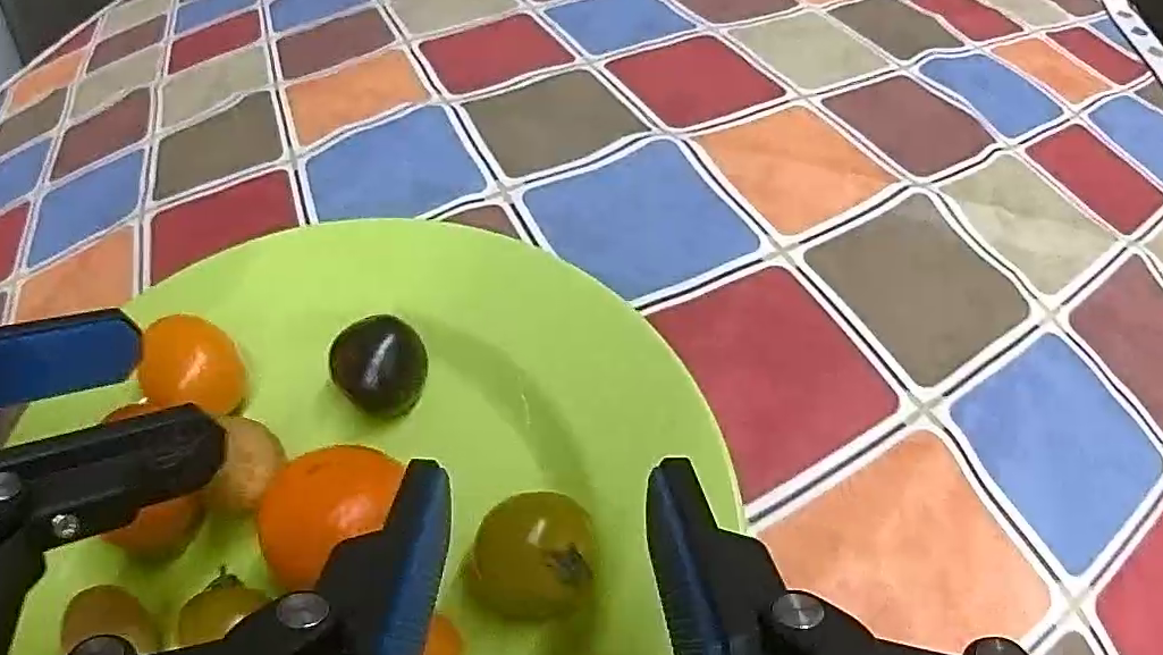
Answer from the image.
Question: Sliding the dark plum straight sideways out of the frame, which way is the shorter trip, right or left?
Answer: Left

Question: Which side edge, left or right, would the dark plum leave the frame through if it took the shortest horizontal path out?
Answer: Left

Question: Which of the dark plum or the green tomato at pixel (536, 553) leaves more empty space between itself and the bottom of the image?
Answer: The dark plum

Question: If your eyes travel up the frame, which of the green tomato at pixel (536, 553) or the dark plum is the final one they meet?
Answer: The dark plum

